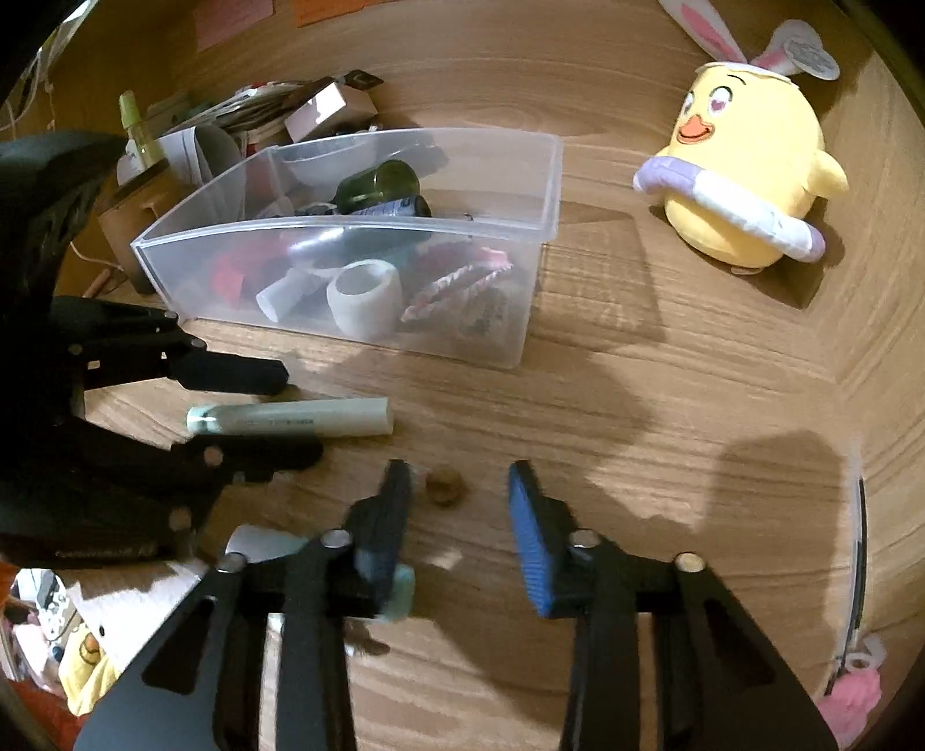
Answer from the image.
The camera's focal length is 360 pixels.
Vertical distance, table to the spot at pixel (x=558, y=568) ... 4.7 centimetres
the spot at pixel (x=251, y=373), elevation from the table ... 2.2 centimetres
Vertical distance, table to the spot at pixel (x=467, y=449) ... 0.0 centimetres
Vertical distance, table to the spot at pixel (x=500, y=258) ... 6.2 centimetres
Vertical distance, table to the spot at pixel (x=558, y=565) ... 4.6 centimetres
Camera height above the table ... 12.8 centimetres
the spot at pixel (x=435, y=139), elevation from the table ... 6.8 centimetres
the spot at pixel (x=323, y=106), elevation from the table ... 10.1 centimetres
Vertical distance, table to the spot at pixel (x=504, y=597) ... 0.0 centimetres
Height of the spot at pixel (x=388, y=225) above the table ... 7.3 centimetres
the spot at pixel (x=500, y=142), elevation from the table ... 6.6 centimetres
